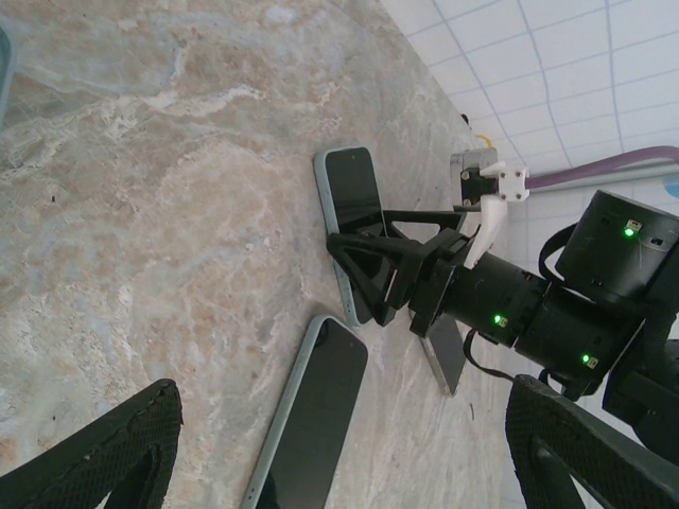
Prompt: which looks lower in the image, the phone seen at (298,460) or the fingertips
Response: the phone seen at (298,460)

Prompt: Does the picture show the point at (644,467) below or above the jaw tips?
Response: below

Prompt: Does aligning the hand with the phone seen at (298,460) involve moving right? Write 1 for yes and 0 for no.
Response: 0

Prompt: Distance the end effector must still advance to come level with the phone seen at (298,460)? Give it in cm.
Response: 11.6

